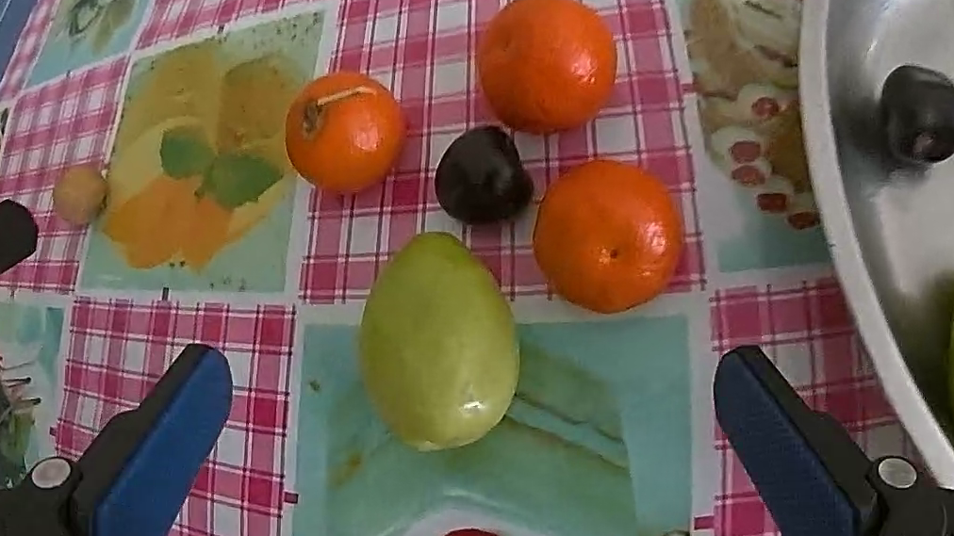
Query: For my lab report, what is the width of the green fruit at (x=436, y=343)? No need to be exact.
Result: 4 cm
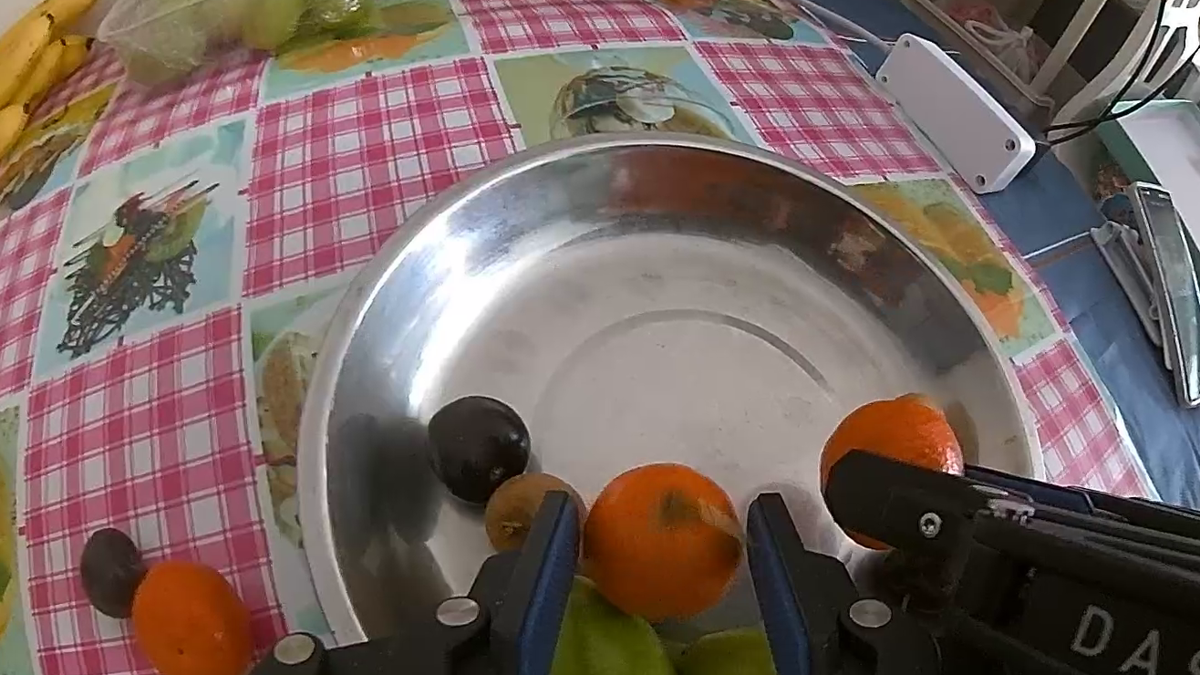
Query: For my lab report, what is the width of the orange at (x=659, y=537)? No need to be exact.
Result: 3 cm
